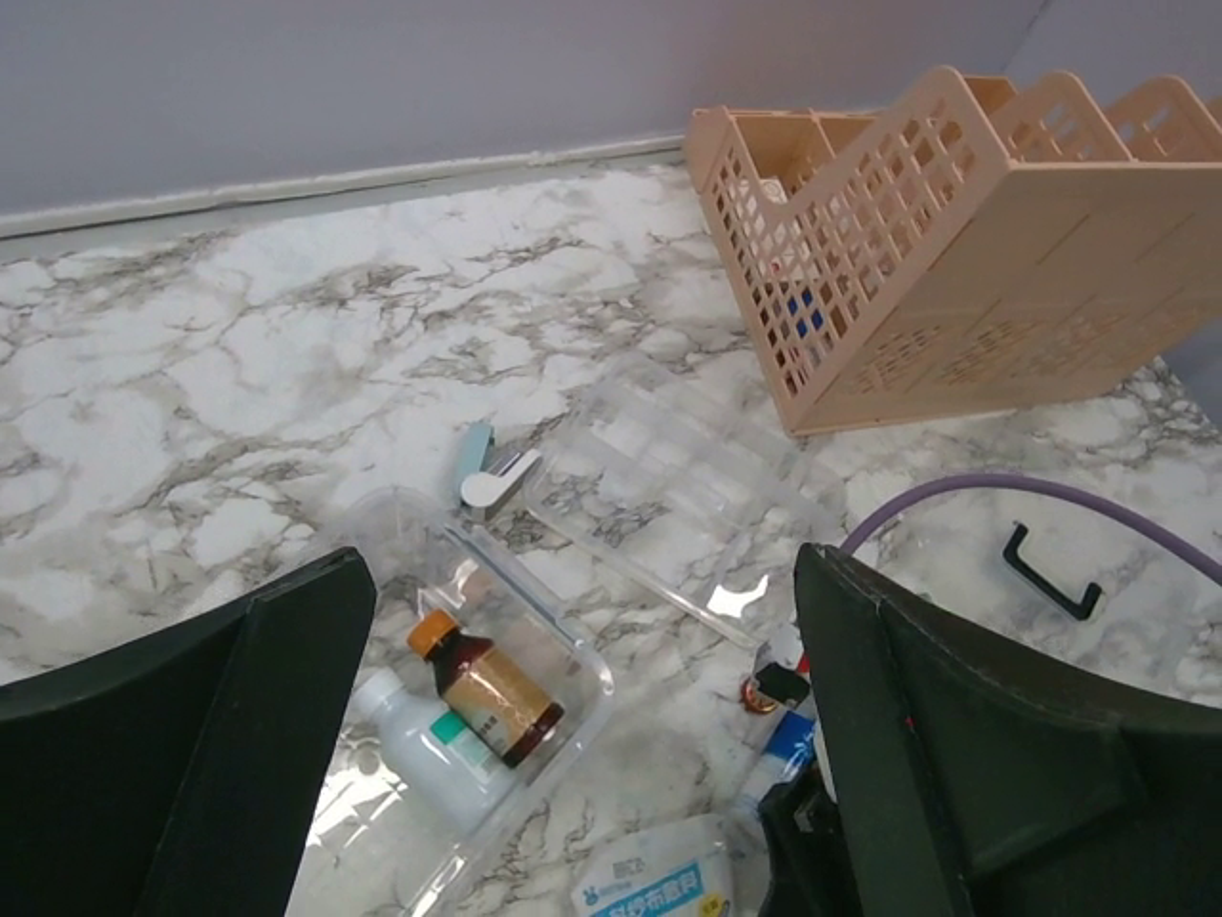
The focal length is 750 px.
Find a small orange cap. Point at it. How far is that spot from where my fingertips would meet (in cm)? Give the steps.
Where the fingertips would meet: at (581, 561), depth ≈ 14.9 cm
Small orange cap: at (434, 625), depth ≈ 43.8 cm
Ahead = object depth − fingertip depth = 43.8 − 14.9 = 28.9 cm
Right of the fingertips ≈ -10.0 cm
Down from the fingertips ≈ 7.3 cm
Total distance = √(ahead² + right² + down²) = √(28.9² + (-10.0)² + 7.3²) = 31.4 cm
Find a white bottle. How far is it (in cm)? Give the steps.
Position in the image: (430, 746)
Opposite edges: (401, 776), (456, 715)
Size in pixels = √((456 − 401)² + (776 − 715)²) = 82 px
Real size ≈ 4.2 cm
Distance = focal length × real size / size in pixels = 750 × 4.2 / 82 = 38.4 cm
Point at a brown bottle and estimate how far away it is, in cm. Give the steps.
Position in the image: (489, 692)
Opposite edges: (420, 622), (539, 741)
Size in pixels = √((539 − 420)² + (741 − 622)²) = 168 px
Real size ≈ 9.7 cm
Distance = focal length × real size / size in pixels = 750 × 9.7 / 168 = 43.3 cm
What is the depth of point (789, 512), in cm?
56.6
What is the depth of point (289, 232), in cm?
58.5
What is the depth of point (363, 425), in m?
0.525
